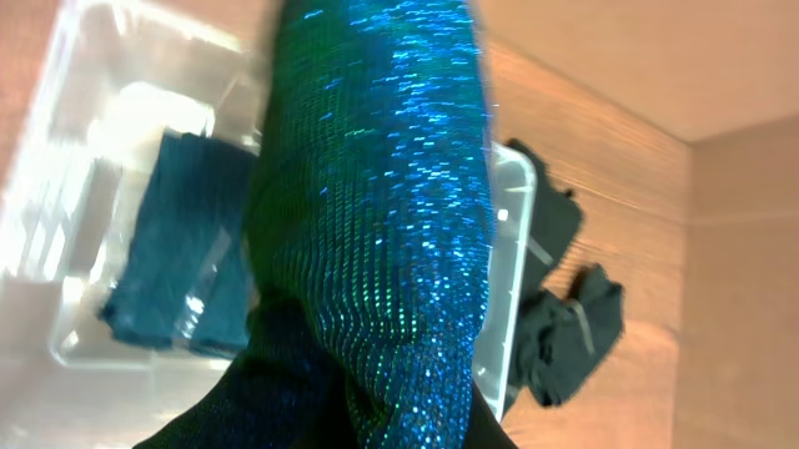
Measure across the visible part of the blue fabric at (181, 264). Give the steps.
Physical size ≈ 17.9 cm
Edges: (171, 346), (197, 137)
Apparent size = √((197 − 171)² + (346 − 137)²) = 211 px
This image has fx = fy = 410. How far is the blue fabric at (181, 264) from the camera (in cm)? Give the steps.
Depth = focal length × physical size ÷ apparent size = 410 × 17.9 ÷ 211 = 34.8 cm
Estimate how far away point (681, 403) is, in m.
0.772
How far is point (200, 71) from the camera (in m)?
0.312
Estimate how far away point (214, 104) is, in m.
0.385
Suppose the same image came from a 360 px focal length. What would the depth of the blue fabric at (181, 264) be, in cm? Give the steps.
Depth = focal length × physical size ÷ apparent size = 360 × 17.9 ÷ 211 = 30.5 cm
